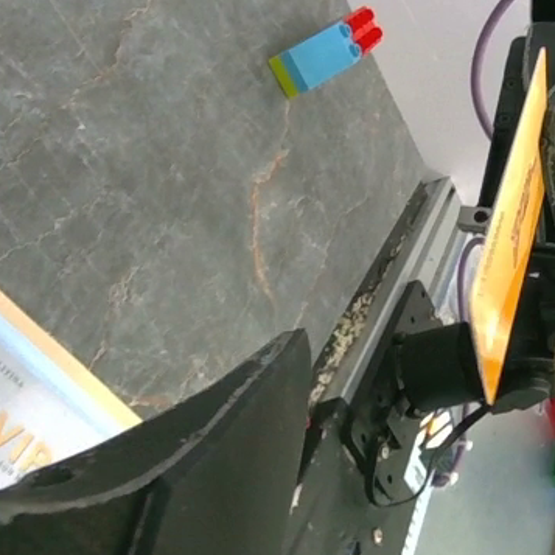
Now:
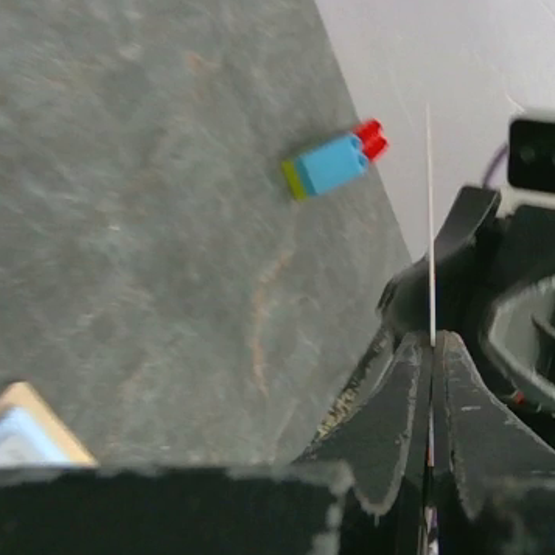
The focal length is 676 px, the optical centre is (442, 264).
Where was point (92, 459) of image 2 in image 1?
[81, 364]
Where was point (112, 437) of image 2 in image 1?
[103, 342]
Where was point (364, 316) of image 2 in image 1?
[375, 217]
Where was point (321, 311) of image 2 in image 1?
[325, 213]
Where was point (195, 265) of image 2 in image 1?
[178, 165]
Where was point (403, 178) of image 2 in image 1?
[408, 77]
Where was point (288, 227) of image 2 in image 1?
[281, 126]
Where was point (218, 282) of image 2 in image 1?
[206, 183]
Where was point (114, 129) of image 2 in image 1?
[69, 21]
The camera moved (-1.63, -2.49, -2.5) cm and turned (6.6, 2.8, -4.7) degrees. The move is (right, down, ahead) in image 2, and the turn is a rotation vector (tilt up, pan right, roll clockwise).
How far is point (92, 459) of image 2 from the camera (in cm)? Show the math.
In image 1: (81, 364)
Lens distortion: small
Without the rotation = (81, 364) rotated by (-6.6, -2.8, 4.7) degrees = (18, 416)
Parallax in x = 18 - 92 = -74 px
Pixels from centre = 18 - 442 = -424 px
Depth = (focal length * move right - pixels from centre * move ahead) / parallax = (676 * (-1.63) - (-424) * (-2.5)) / (-74) = (-1101.88 - 1060) / (-74) = -2161.88 / (-74) = 29.2 cm
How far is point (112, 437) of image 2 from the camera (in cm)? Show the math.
In image 1: (103, 342)
Lens distortion: small
Without the rotation = (103, 342) rotated by (-6.6, -2.8, 4.7) degrees = (45, 394)
Parallax in x = 45 - 112 = -67 px
Pixels from centre = 45 - 442 = -397 px
Depth = (focal length * move right - pixels from centre * move ahead) / parallax = (676 * (-1.63) - (-397) * (-2.5)) / (-67) = (-1101.88 - 992.5) / (-67) = -2094.38 / (-67) = 31.3 cm
